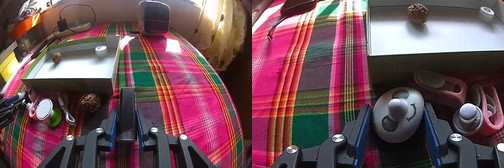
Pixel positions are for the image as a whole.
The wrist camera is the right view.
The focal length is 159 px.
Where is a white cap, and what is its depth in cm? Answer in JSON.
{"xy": [486, 13], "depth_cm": 21.7}
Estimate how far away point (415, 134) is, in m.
0.117
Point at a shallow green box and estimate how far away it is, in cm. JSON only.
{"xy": [447, 62], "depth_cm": 13.6}
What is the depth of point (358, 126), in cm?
9.0
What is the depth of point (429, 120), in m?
0.095
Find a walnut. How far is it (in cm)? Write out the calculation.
Pixel: (418, 13)
Opposite edges: (406, 14), (428, 14)
Size in the image = 428 − 406 = 22 px
True size ≈ 2.8 cm
Depth = focal length × true size / size in the image = 159 × 2.8 / 22 = 20.2 cm
